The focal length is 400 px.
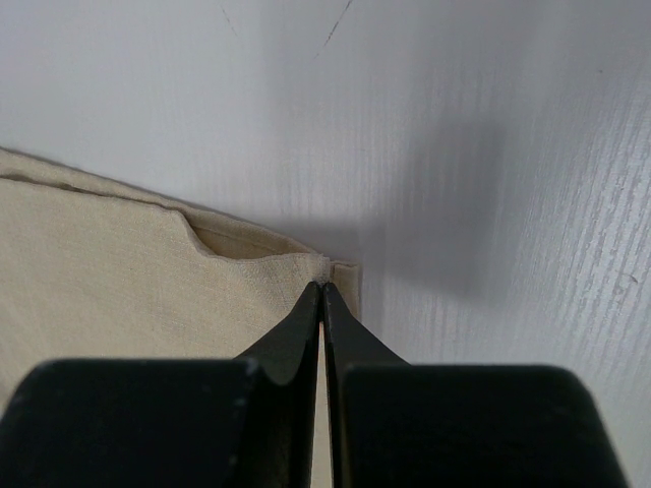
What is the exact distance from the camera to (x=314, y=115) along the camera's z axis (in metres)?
0.148

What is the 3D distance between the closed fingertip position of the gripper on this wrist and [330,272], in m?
0.015

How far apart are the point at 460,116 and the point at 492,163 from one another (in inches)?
0.72

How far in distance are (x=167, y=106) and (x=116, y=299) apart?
12.6 centimetres

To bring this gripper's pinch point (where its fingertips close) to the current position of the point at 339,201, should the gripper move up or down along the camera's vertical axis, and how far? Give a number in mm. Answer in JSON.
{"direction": "up", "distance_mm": 34}

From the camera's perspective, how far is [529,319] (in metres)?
0.140

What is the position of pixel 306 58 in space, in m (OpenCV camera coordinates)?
(-0.007, -0.066, 0.142)

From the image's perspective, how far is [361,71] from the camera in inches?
5.33

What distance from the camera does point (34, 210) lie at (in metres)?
0.243

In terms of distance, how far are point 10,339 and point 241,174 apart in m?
0.291

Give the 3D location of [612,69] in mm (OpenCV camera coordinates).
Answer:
(77, -47, 106)

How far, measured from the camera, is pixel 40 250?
0.256 m

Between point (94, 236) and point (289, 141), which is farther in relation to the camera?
point (94, 236)

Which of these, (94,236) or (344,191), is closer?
(344,191)

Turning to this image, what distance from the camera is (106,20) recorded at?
17.7 cm

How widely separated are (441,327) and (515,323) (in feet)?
0.088

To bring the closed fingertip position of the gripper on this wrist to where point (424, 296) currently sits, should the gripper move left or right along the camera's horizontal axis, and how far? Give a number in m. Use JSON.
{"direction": "right", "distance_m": 0.041}

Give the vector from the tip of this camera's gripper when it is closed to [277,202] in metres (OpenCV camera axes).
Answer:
(-0.018, -0.035, 0.020)

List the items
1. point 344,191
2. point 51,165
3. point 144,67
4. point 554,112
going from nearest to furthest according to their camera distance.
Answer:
point 554,112 → point 344,191 → point 144,67 → point 51,165

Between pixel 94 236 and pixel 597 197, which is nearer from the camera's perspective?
pixel 597 197

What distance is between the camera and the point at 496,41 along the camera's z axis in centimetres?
11.5

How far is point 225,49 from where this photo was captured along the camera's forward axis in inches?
6.11

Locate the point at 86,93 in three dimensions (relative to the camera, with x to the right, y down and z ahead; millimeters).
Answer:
(-120, -75, 197)

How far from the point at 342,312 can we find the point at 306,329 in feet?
0.056

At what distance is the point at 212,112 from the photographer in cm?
16.8

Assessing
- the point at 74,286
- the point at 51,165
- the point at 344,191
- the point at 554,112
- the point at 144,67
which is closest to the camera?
the point at 554,112

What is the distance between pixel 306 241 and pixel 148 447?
0.462ft
